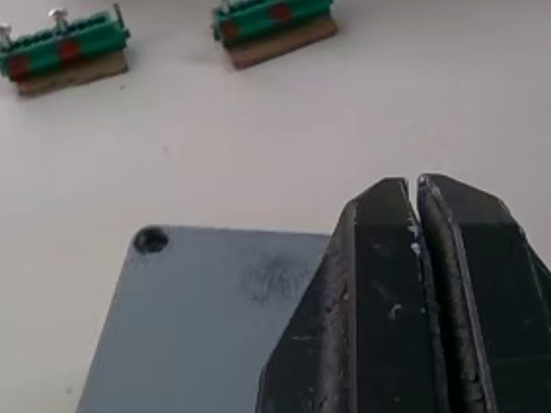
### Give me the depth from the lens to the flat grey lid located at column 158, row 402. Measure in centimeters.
It's 15.1 cm away.

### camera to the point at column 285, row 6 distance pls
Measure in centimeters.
Depth: 28.8 cm.

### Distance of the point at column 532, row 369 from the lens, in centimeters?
It's roughly 6.1 cm from the lens.

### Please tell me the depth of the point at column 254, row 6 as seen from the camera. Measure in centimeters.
28.7 cm, roughly.

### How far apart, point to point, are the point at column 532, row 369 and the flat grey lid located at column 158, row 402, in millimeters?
Around 102 mm.

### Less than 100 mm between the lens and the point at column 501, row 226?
yes

